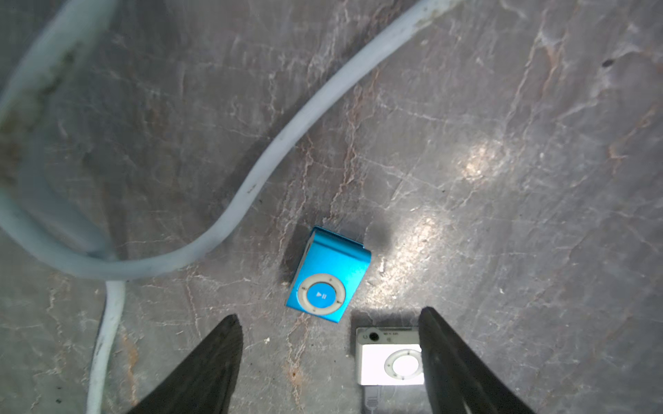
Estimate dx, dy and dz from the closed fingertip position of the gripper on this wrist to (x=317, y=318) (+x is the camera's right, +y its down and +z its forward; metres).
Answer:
(-0.006, 0.012, 0.036)

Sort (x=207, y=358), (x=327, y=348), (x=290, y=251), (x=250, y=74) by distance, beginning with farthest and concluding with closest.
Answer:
(x=327, y=348) → (x=290, y=251) → (x=250, y=74) → (x=207, y=358)

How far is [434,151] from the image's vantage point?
10.1cm

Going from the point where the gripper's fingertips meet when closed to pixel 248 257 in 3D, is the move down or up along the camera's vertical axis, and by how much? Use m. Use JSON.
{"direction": "up", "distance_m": 0.024}

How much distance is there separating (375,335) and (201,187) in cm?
11.4

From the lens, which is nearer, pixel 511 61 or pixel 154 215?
pixel 511 61

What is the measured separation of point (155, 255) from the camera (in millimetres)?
119

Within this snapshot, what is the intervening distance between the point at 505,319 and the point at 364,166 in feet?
0.382

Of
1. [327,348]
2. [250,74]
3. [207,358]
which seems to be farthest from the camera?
[327,348]

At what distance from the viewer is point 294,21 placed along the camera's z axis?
8.6 centimetres

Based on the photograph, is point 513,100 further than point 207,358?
Yes

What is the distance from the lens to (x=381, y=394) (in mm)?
151

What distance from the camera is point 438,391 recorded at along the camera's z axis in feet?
0.269

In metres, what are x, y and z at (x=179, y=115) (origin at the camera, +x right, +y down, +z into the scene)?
(-0.061, -0.033, 0.097)

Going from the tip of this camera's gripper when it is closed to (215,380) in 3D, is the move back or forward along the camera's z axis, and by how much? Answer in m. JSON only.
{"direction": "back", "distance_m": 0.017}

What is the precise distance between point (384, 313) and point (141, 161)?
0.459 ft

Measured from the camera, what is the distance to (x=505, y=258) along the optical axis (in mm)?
117

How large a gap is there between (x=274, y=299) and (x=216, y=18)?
12.2cm

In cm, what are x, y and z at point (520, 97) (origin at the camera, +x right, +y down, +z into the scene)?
(7.8, -3.9, 9.3)

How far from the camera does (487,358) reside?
0.140 metres

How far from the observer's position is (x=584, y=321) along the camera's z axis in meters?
0.130

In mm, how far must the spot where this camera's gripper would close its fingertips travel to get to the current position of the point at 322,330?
44

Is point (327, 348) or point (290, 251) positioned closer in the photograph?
point (290, 251)

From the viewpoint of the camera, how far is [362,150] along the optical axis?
0.331ft

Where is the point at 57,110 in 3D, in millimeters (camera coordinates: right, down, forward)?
(-112, -35, 97)

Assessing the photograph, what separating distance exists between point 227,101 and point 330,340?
129mm

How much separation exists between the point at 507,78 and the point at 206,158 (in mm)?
128
